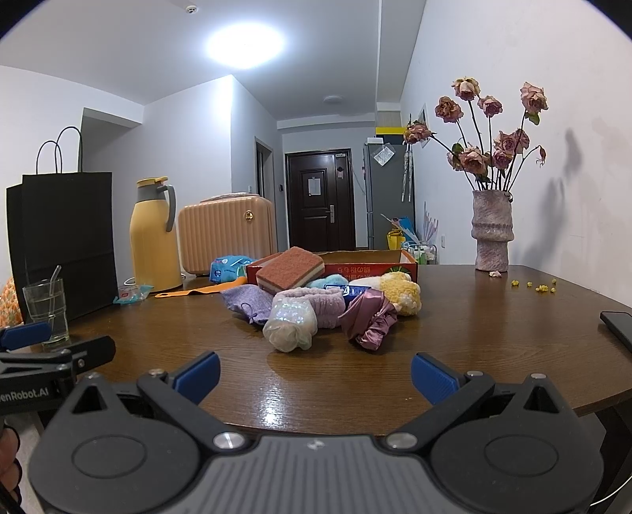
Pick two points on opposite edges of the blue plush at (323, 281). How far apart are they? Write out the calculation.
True size ≈ 6.7 cm
Edges: (306, 284), (346, 279)
Size in pixels = √((346 - 306)² + (284 - 279)²) = 40 px
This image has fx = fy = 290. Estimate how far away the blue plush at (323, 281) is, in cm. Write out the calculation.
Depth = focal length × true size / size in pixels = 290 × 6.7 / 40 = 48.6 cm
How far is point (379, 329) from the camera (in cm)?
33.0
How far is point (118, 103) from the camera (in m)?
2.470
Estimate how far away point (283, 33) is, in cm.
200.8
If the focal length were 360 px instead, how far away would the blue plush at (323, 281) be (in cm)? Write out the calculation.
Depth = focal length × true size / size in pixels = 360 × 6.7 / 40 = 60.3 cm
